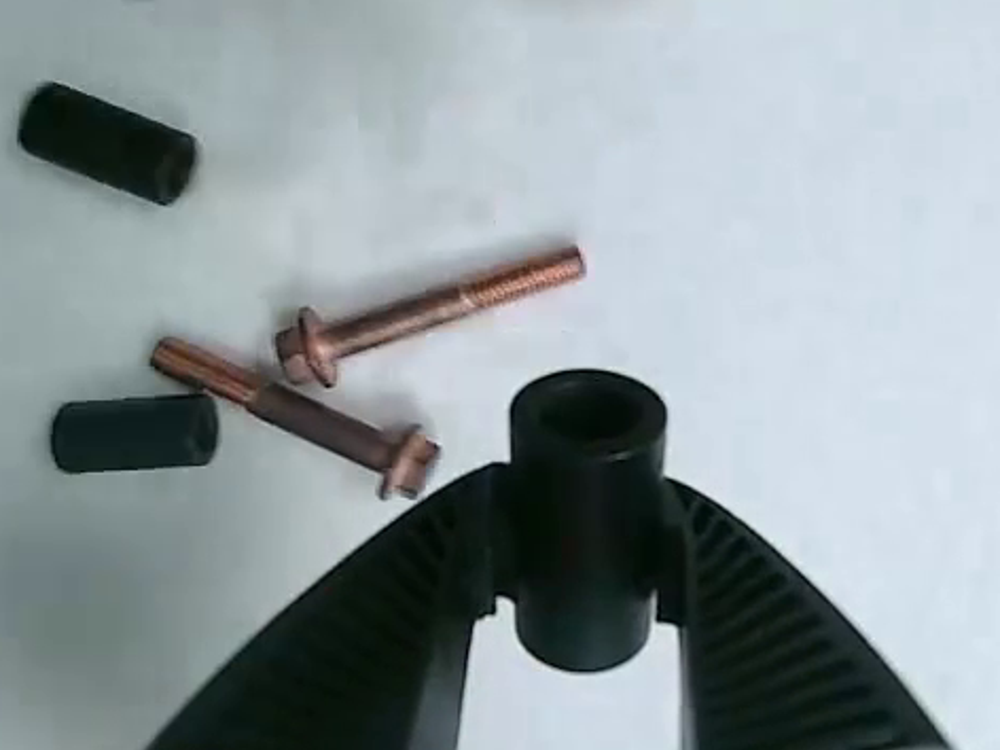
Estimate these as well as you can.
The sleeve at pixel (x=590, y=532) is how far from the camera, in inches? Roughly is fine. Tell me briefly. The estimated depth of the sleeve at pixel (x=590, y=532) from the camera is 5 in.
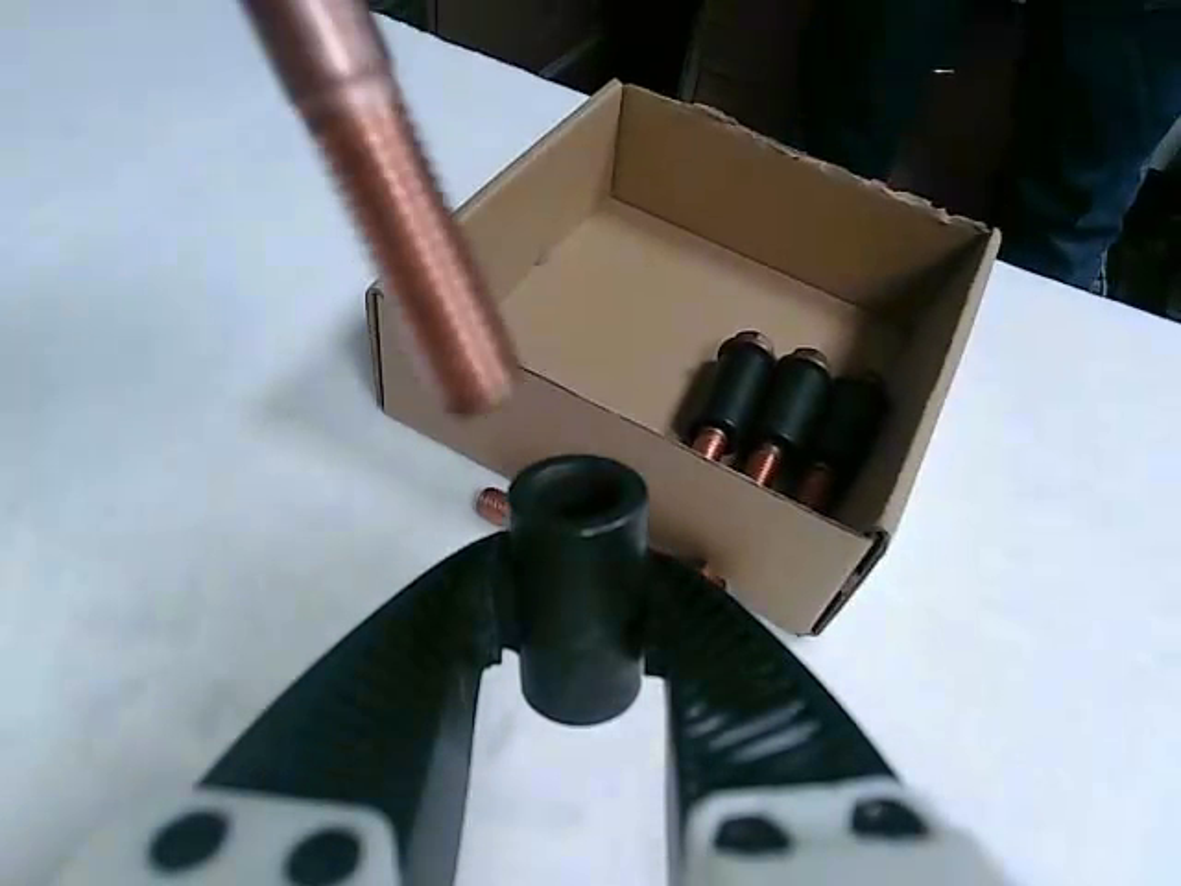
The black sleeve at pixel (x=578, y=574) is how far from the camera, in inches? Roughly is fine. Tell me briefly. The estimated depth of the black sleeve at pixel (x=578, y=574) from the camera is 5 in.
